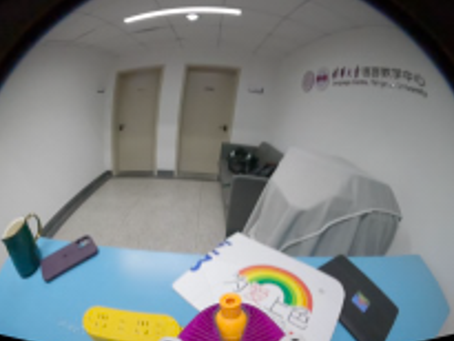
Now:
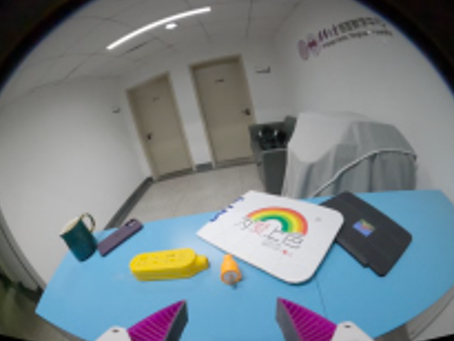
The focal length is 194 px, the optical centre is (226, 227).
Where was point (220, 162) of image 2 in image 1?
[182, 173]
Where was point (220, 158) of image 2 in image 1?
[183, 168]
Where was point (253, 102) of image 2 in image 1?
[234, 120]
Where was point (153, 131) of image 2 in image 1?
[127, 123]
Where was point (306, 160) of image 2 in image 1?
[296, 205]
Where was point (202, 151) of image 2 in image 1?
[168, 157]
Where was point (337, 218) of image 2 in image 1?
[339, 290]
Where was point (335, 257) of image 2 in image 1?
[337, 338]
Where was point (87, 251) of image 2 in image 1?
[29, 266]
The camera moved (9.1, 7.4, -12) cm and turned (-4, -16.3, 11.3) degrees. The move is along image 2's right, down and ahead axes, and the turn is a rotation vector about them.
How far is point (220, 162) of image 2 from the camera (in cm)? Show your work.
Same point in image 1: (182, 173)
Lens distortion: small
Without the rotation = (182, 173) rotated by (4, 16.3, -11.3) degrees = (226, 164)
Disparity in x = 226 − 220 = 6 px, too small to triangulate
Depth ≈ 345.8 cm
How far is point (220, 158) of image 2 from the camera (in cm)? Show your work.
Same point in image 1: (183, 168)
Lens distortion: small
Without the rotation = (183, 168) rotated by (4, 16.3, -11.3) degrees = (226, 159)
Disparity in x = 226 − 220 = 6 px, too small to triangulate
Depth ≈ 351.4 cm
